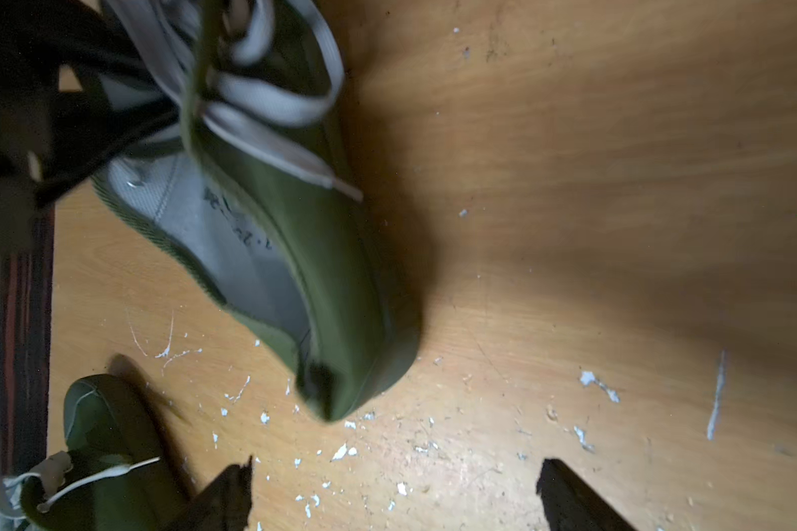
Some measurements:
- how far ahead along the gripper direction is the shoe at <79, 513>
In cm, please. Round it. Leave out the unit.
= 10
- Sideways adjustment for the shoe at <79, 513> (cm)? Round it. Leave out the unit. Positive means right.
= -24
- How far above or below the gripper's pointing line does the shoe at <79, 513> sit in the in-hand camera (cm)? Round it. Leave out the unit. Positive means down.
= +18
